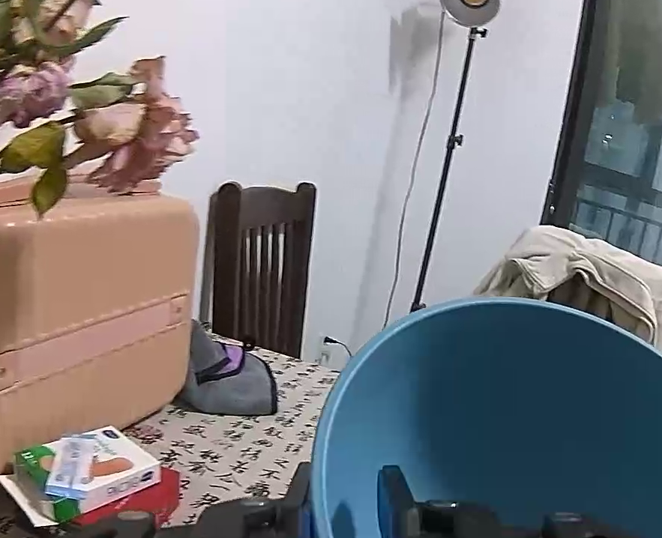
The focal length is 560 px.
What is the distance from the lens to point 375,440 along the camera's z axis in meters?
0.170

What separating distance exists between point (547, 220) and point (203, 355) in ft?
5.561

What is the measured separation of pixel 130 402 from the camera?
53.9cm

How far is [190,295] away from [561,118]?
5.648 ft

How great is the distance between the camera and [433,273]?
198.8cm

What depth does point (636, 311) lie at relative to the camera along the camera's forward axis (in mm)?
1219

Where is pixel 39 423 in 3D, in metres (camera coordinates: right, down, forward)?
(-0.249, 0.124, 0.417)

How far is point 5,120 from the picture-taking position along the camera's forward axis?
0.295 m

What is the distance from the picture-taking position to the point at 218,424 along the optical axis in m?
0.618

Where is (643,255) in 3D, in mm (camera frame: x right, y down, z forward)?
(1250, -87, 2012)

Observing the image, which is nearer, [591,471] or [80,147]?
[591,471]

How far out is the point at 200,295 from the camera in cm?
100.5

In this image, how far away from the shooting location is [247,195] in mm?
1077

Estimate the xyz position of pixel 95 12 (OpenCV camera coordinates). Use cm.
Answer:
(-29.7, -33.4, 61.7)

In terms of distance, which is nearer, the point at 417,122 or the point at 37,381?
the point at 37,381

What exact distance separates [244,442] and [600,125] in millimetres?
1966

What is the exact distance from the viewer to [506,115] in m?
1.912

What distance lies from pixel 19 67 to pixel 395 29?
1.683 metres

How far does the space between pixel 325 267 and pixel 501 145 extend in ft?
2.618

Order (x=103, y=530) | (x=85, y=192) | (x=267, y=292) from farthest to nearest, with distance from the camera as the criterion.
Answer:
(x=267, y=292) > (x=85, y=192) > (x=103, y=530)

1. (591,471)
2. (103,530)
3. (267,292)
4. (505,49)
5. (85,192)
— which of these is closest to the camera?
(103,530)

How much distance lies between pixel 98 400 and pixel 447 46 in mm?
1710

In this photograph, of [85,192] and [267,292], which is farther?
[267,292]
